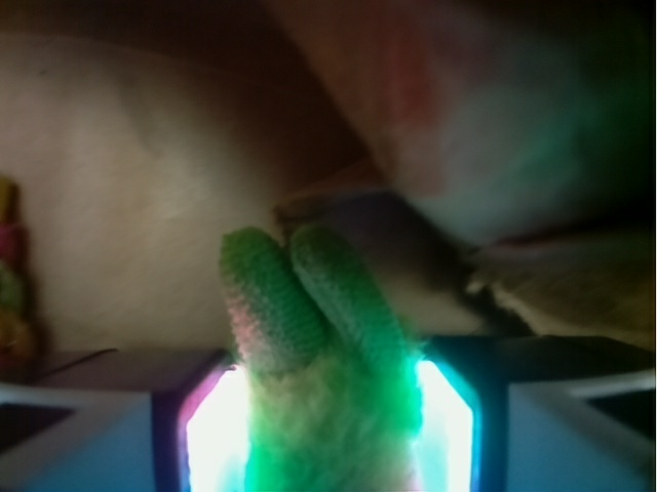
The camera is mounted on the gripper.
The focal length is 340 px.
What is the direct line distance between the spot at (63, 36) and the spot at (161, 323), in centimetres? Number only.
6.9

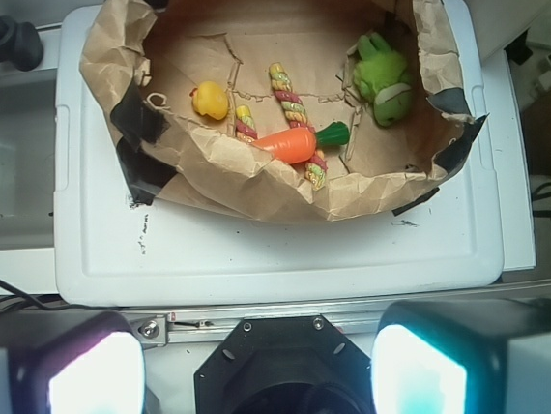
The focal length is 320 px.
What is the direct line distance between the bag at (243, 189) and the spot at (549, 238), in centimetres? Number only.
32.2

